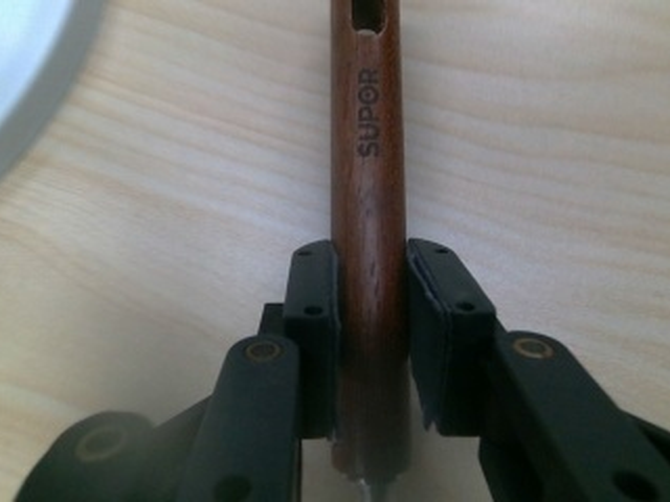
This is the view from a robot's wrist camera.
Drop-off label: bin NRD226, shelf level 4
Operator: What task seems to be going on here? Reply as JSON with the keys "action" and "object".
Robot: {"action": "grasping", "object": "brown wooden handle"}
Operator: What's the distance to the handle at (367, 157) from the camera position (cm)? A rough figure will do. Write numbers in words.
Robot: Nine centimetres
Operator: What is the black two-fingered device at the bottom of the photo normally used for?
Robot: Gripping and holding objects
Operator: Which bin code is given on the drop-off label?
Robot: NRD226
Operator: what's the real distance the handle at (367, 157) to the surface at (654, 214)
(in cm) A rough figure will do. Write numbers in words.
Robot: Eight centimetres
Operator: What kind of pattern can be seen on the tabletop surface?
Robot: The tabletop has a pale wood-grain pattern of wavy streaks.
